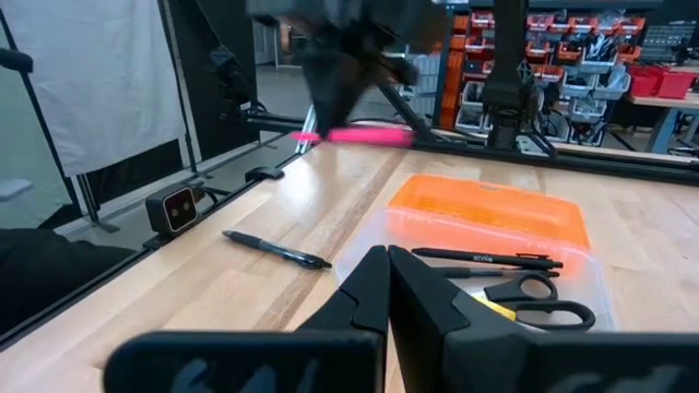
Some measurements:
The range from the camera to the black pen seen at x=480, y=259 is 356mm.
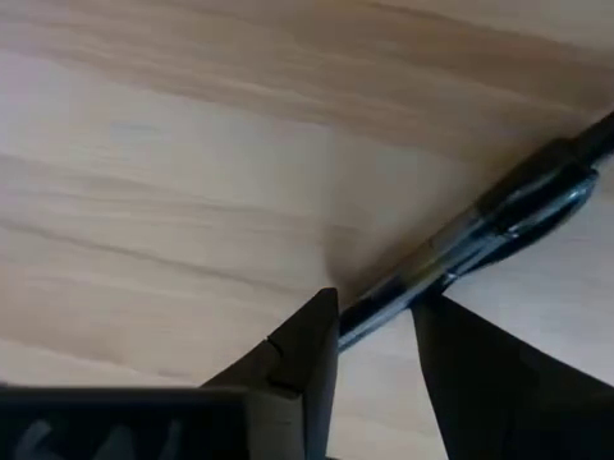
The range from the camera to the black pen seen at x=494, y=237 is 90mm.
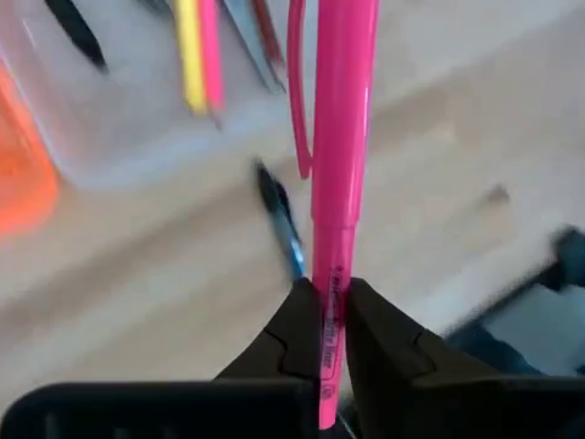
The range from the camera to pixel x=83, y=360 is 214mm.
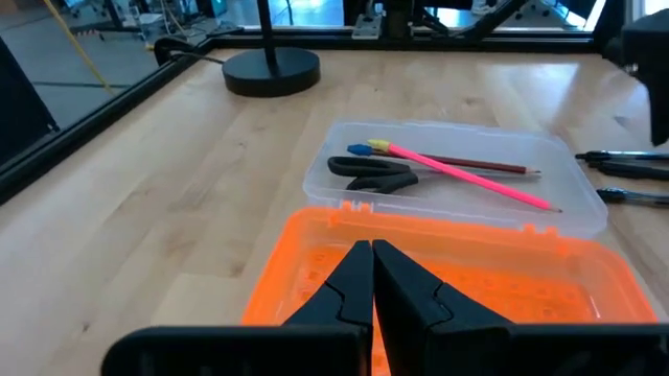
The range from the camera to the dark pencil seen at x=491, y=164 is 320mm.
